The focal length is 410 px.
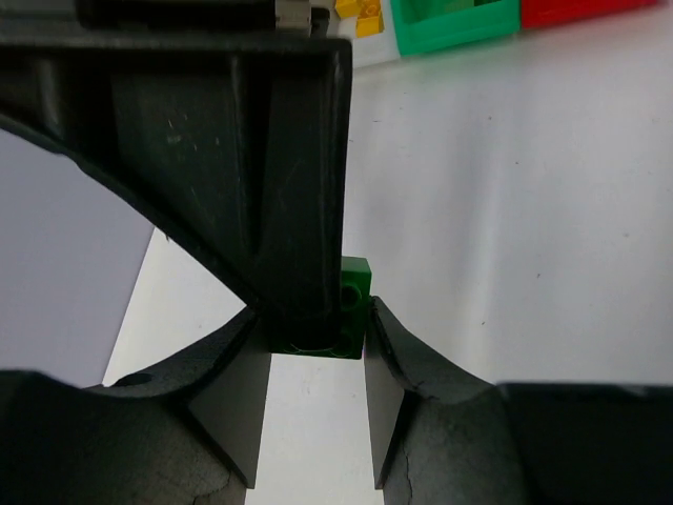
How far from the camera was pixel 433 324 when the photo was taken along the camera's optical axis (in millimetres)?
357

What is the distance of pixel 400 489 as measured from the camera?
0.075 meters

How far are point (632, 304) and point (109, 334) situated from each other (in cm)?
56.2

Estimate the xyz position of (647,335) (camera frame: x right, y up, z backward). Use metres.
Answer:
(0.218, -0.056, -0.284)

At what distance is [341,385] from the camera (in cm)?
37.7

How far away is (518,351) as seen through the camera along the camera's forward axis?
1.044ft

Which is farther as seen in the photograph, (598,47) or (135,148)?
(598,47)

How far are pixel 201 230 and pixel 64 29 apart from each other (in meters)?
0.049

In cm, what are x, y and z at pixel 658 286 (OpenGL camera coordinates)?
(23.1, -2.2, -29.0)

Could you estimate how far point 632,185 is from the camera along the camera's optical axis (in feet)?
1.046

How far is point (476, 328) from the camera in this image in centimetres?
33.8

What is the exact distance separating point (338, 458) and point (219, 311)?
21.4cm

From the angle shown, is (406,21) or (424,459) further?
(406,21)

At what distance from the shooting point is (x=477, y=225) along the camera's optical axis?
367 mm

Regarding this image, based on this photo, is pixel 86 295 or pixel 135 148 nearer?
pixel 135 148

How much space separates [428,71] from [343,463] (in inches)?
15.99

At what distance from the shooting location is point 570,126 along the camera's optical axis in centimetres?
35.7

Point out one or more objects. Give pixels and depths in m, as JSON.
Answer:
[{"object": "green brick", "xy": [351, 300], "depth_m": 0.133}]
